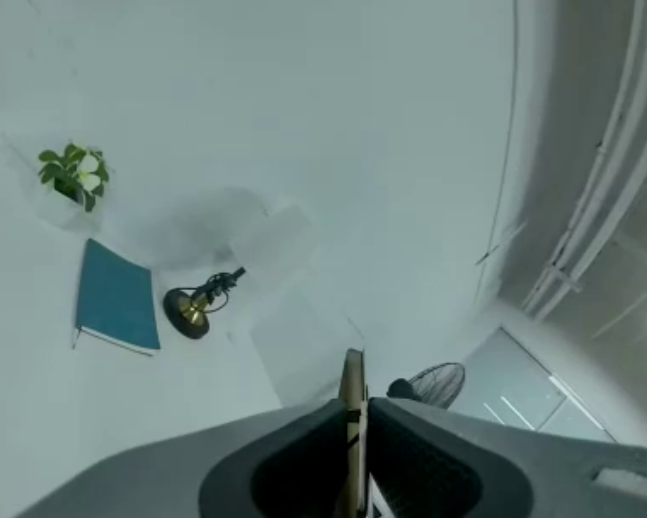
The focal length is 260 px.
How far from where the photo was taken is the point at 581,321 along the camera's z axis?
2069 mm

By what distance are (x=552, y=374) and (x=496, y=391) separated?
67.8cm

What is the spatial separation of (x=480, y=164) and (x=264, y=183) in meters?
1.015

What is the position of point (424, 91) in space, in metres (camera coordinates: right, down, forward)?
(0.304, -0.538, 0.692)

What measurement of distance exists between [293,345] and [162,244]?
730 millimetres

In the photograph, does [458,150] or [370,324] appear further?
[370,324]

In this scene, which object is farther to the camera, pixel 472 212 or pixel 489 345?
pixel 489 345

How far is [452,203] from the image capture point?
3.659 feet

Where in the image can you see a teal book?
(116, 299)

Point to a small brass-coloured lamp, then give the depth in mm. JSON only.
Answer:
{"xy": [193, 309], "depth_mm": 614}

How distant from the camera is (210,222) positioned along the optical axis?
636 mm

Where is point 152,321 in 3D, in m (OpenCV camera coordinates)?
(-0.349, 0.122, 0.476)

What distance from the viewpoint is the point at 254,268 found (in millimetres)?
563

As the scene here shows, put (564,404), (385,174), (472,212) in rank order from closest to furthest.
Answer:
(385,174)
(472,212)
(564,404)

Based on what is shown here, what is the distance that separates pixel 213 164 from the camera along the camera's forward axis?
0.562 metres

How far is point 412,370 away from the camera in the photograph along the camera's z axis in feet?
8.262

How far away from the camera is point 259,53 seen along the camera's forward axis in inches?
18.32

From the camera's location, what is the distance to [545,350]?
6.977 feet

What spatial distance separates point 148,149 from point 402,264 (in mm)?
1075

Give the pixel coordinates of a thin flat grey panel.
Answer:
(353,379)
